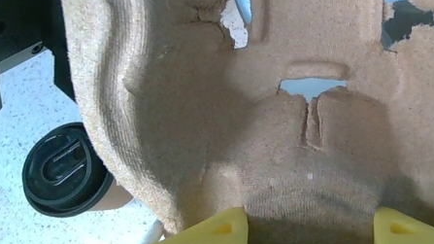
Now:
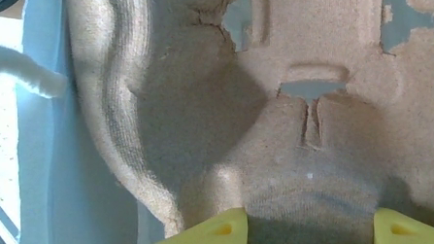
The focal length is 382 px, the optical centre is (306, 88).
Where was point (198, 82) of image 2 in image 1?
moved
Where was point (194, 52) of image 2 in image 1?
moved
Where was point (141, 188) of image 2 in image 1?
moved
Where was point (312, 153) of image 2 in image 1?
moved
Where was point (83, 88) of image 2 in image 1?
moved
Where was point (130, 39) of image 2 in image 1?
moved
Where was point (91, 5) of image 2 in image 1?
moved
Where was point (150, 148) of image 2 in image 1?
moved
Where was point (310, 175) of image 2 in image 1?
moved
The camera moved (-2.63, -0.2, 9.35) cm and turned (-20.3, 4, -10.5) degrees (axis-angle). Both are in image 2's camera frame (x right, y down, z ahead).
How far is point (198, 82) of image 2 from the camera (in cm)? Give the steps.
Match in image 1: it moved, so can't triangulate
Depth ≈ 9.5 cm
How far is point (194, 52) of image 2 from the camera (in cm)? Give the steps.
Match in image 1: it moved, so can't triangulate
Depth ≈ 9.3 cm
